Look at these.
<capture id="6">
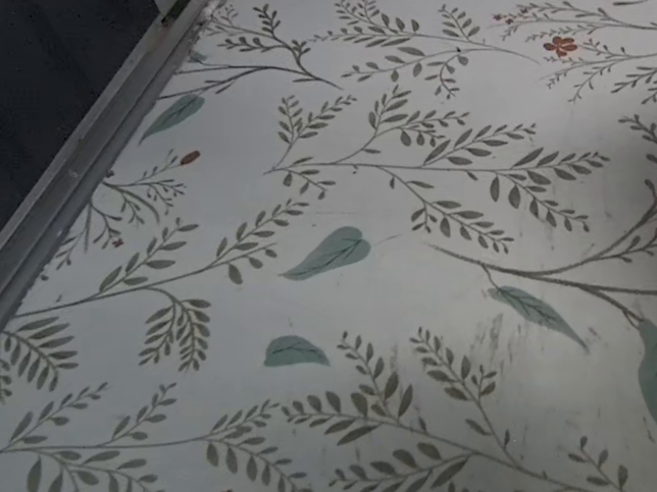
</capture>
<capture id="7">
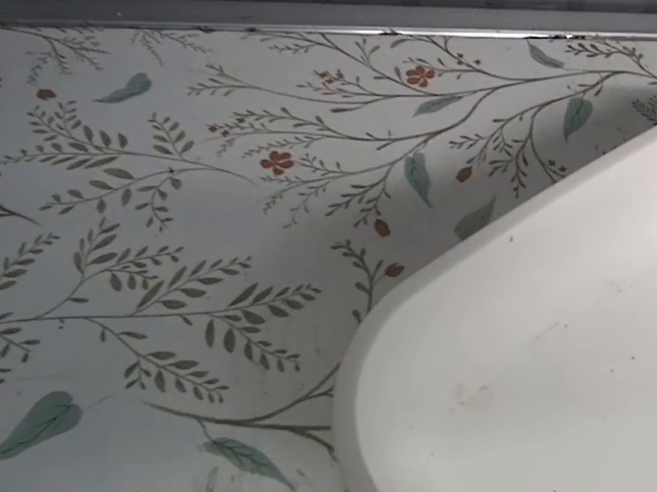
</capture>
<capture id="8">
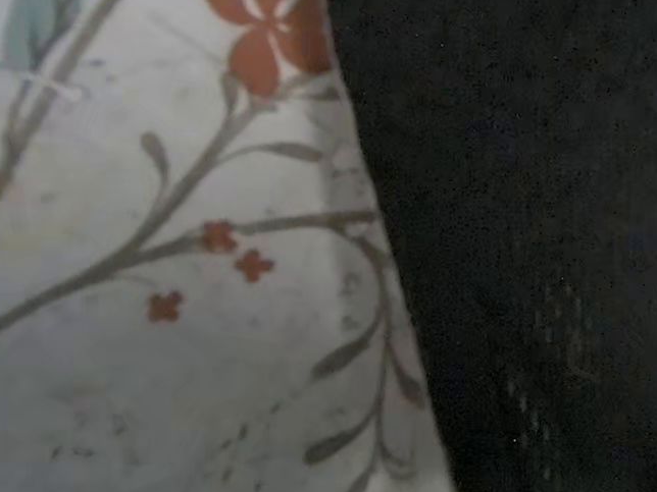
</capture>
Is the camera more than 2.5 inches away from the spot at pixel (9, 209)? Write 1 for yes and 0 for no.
1
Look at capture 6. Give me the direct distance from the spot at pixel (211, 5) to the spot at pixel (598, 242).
9.9 inches
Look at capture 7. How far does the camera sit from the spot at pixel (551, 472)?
11.0 inches
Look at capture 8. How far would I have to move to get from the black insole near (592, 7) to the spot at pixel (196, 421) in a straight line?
2.7 inches
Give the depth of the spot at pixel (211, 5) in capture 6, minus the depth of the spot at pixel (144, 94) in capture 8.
12.3 inches
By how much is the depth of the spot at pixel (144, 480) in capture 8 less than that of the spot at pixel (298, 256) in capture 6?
7.1 inches
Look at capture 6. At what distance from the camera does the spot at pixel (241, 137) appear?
13.0 inches
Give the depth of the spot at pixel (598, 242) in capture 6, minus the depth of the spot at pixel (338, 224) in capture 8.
5.8 inches
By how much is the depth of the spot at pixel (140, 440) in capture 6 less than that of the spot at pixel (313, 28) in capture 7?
7.4 inches
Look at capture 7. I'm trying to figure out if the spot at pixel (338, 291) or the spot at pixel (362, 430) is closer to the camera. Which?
The spot at pixel (362, 430)
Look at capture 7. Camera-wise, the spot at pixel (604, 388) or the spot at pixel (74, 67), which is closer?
The spot at pixel (604, 388)
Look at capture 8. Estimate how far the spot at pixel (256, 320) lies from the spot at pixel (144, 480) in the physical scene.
0.9 inches
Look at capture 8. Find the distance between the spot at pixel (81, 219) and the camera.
3.6 inches
